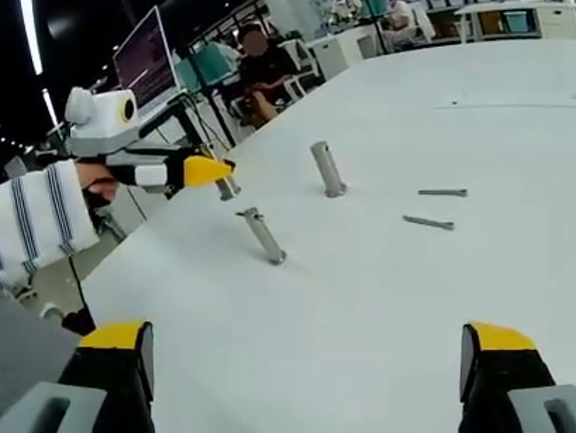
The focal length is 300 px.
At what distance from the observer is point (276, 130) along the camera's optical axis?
0.666m

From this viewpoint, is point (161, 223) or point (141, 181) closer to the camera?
point (141, 181)

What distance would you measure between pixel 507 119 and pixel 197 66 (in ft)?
5.965

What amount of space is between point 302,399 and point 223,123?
196.2 centimetres

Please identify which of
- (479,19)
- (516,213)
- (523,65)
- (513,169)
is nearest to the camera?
(516,213)

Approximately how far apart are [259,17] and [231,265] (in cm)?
628.4

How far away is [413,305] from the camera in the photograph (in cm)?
19.4

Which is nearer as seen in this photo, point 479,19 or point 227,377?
point 227,377

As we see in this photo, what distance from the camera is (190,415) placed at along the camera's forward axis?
0.605ft

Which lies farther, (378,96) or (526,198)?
(378,96)

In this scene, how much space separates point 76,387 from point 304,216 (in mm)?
291

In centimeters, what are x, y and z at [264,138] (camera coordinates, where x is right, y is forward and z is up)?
(-5.4, 65.7, 17.5)

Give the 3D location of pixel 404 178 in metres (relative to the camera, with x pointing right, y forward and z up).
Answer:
(0.134, 0.321, 0.042)

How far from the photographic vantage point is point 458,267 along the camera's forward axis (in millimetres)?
199

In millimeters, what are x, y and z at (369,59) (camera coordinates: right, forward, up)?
(318, 1012, 603)

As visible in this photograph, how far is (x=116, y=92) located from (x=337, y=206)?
0.276 metres

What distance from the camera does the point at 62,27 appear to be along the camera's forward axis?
2.520 metres

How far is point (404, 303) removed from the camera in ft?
0.651

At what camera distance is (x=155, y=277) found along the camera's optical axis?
369 mm

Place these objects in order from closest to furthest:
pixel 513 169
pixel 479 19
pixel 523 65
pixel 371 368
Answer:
pixel 371 368, pixel 513 169, pixel 523 65, pixel 479 19

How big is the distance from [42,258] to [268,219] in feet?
0.914

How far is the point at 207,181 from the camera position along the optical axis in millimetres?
286

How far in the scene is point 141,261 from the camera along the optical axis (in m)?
0.422
